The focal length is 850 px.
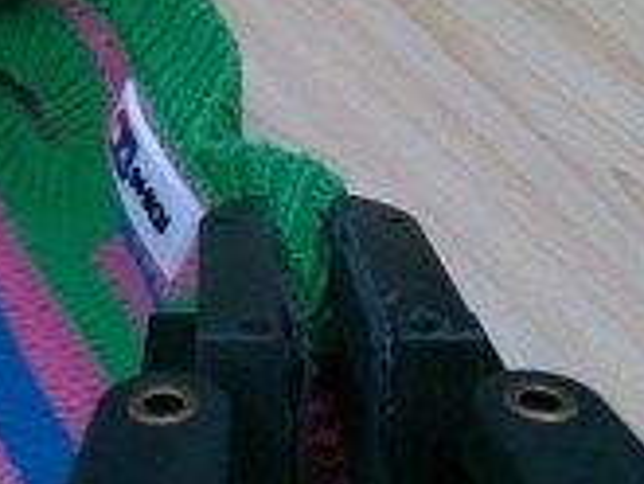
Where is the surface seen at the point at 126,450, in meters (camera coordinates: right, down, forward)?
(-0.015, 0.015, 0.063)

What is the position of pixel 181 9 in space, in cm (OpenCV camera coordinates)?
(-2.5, -4.1, 14.7)

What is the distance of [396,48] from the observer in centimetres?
26.5

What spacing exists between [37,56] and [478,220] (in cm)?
12.1

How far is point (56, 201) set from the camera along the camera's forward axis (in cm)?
20.0

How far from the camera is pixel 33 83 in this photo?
181mm

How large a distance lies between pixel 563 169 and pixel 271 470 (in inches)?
7.29

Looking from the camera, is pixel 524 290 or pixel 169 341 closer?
pixel 169 341

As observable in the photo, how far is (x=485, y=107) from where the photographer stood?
25.4 centimetres

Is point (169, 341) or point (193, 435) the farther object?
point (169, 341)

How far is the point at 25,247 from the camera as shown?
0.668 feet

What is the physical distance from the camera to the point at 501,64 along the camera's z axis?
26.5 centimetres

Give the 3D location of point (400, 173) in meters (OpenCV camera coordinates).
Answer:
(0.021, -0.019, 0.237)

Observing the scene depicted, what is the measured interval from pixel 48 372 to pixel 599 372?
128mm

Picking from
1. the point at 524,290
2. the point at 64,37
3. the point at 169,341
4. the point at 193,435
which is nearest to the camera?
the point at 193,435

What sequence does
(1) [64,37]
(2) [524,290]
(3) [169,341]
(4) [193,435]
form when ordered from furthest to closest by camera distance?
(2) [524,290] → (1) [64,37] → (3) [169,341] → (4) [193,435]

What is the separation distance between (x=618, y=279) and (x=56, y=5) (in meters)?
0.152

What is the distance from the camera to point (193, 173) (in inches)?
4.77

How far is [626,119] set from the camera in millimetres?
256

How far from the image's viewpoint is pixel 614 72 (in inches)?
10.51

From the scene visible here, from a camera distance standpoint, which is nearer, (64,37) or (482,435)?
(482,435)

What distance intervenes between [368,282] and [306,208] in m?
0.023

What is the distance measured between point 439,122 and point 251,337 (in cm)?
18.4
